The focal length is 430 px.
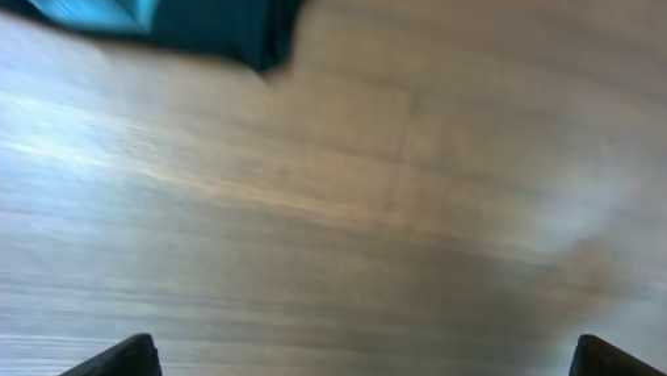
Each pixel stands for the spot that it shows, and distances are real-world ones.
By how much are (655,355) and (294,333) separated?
30.8 centimetres

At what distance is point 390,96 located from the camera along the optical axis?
0.30 metres

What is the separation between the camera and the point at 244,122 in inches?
11.12

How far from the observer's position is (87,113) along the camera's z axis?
266 mm

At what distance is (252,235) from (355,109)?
10.9 cm

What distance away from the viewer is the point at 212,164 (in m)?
0.28

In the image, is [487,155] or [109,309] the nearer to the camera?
[109,309]

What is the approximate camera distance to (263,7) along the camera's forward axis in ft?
0.83

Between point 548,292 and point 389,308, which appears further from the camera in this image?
point 548,292

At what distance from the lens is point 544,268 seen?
31.7 centimetres

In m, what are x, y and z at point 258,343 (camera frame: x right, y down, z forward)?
(-0.048, 0.101, 0.276)

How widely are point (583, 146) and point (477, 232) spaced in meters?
0.12

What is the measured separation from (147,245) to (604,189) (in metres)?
0.34

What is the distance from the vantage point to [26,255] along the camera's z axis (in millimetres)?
256

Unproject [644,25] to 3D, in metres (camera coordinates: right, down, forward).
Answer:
(0.266, -0.140, 0.347)

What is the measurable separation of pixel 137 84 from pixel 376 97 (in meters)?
0.15

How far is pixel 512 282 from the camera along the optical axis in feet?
1.02

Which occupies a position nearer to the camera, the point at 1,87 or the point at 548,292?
the point at 1,87

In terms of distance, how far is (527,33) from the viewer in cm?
32.5

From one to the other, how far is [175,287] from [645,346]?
1.222ft

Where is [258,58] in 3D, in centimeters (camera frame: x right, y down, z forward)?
(-4.4, -7.7, 26.2)
